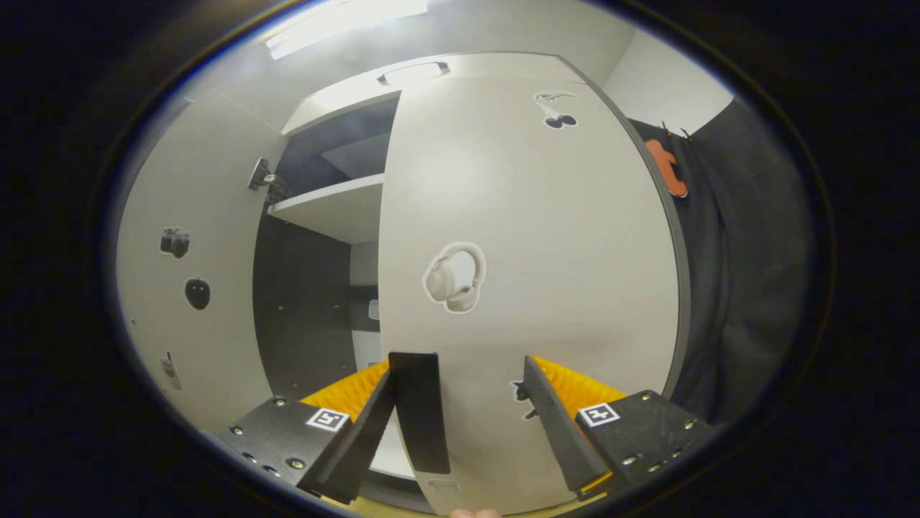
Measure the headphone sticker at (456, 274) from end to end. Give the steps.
True span: about 4.1 cm
Edges: (433, 259), (481, 291)
Span in pixels = sqrt((481 - 433)^2 + (291 - 259)^2) = 58 px
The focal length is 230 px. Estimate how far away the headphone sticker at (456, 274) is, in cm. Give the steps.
Distance from the camera = focal length * true span / span in pixels = 230 * 4.1 / 58 = 16.3 cm
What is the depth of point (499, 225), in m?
0.158
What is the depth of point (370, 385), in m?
0.105
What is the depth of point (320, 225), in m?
0.360
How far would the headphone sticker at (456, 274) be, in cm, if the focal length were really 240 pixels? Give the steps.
Distance from the camera = focal length * true span / span in pixels = 240 * 4.1 / 58 = 17.0 cm
